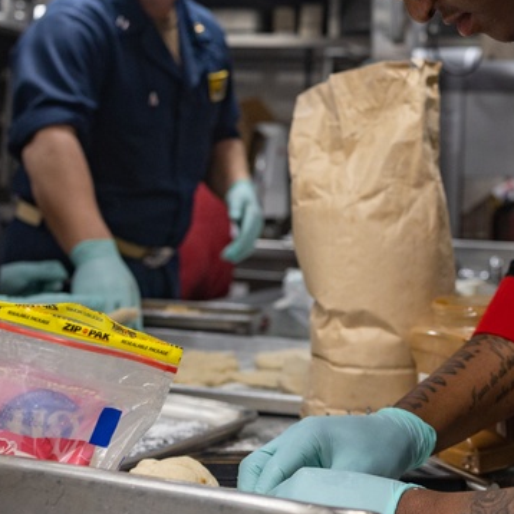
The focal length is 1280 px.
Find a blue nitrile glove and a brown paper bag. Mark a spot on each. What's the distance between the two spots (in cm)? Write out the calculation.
Blue nitrile glove: at (340, 448), depth ≈ 114.1 cm
Brown paper bag: at (368, 229), depth ≈ 142.0 cm
Difference across the image ≈ 17.3 cm
Depth difference = 142.0 - 114.1 = 27.9 cm
Straight-line distance = √(difference across the image² + depth difference²) = √(17.3² + 27.9²) = 32.8 cm
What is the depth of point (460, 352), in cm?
133.9
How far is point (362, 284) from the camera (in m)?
1.395
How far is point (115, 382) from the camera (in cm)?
101.0
